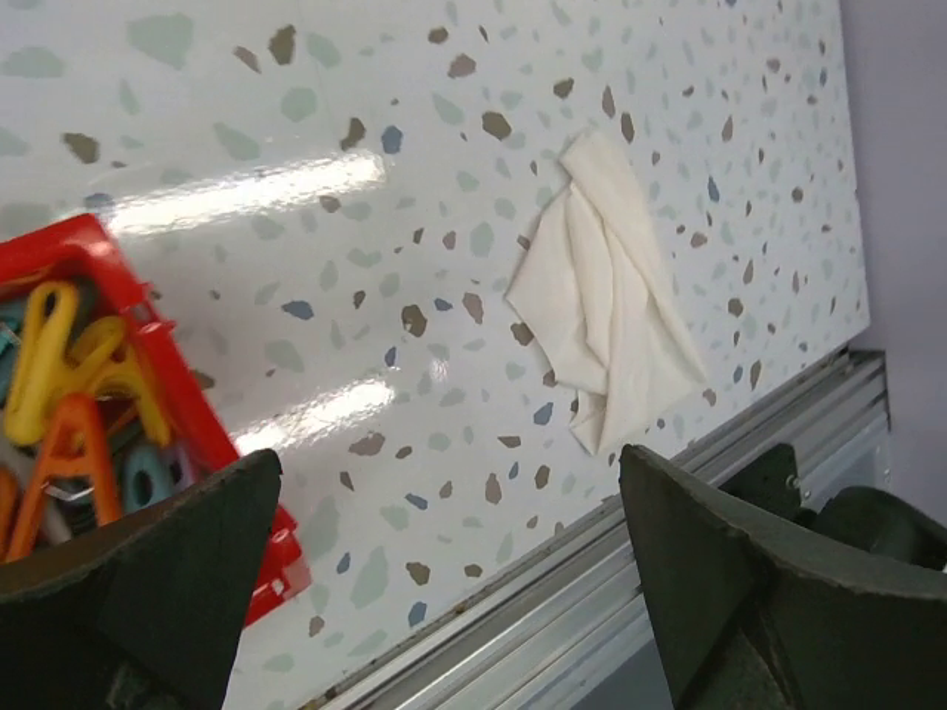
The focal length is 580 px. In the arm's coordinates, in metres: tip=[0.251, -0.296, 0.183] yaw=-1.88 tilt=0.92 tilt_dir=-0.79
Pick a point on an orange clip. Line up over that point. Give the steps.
Orange clip: pixel (77, 422)
Going straight down, the gripper lands at: (287, 390)
Gap right in the picture ≈ -0.086 m
Gap up in the picture ≈ -0.002 m
Picture right, in the arm's axes = (cos(yaw), sin(yaw)) = (cos(-1.88), sin(-1.88)) = (-0.304, -0.953)
Picture up, in the arm's axes = (-sin(yaw), cos(yaw)) = (0.953, -0.304)
Move = gap right · picture right + gap up · picture up = -0.086 · (-0.304, -0.953) + (-0.002) · (0.953, -0.304) = (0.024, 0.083) m
Target = tip + move = (0.251, -0.296) + (0.024, 0.083) = (0.275, -0.213) m
Distance to move = √(0.024² + 0.083²) = 0.086 m
Lined up to begin with (within 0.02 m)? 0.086 ≥ 0.02, so no
